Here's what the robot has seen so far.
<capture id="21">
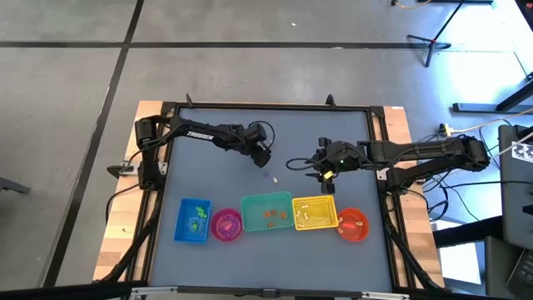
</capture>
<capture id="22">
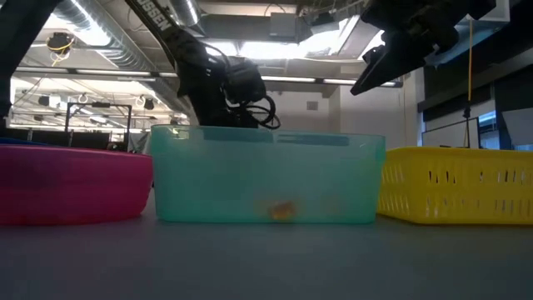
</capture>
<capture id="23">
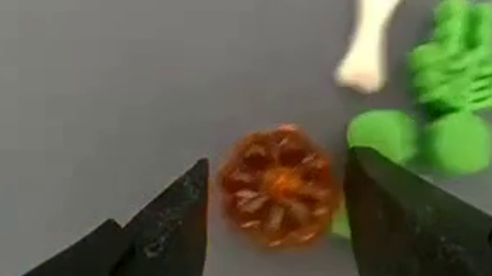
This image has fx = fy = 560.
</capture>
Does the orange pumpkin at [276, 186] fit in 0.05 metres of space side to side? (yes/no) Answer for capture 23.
yes
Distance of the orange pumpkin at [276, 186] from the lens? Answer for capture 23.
0.106 metres
